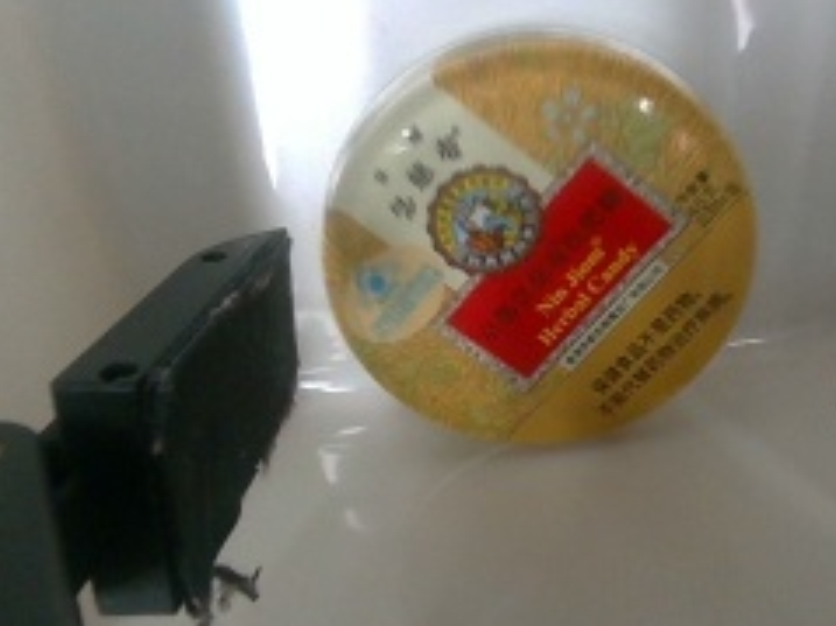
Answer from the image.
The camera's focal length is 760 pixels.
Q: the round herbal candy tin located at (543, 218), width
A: 6.7 cm
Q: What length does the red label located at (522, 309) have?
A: 3.6 cm
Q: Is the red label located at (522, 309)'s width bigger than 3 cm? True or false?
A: false
